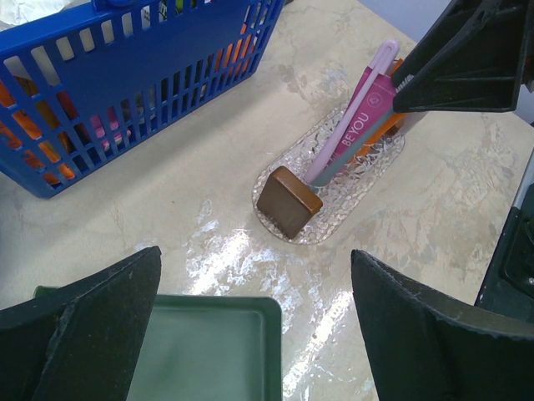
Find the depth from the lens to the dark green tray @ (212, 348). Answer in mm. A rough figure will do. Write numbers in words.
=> three hundred fifteen millimetres
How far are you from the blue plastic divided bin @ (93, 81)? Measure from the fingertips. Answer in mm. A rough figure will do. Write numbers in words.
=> two hundred twelve millimetres
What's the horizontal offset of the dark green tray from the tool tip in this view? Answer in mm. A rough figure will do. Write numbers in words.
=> left: fifty millimetres
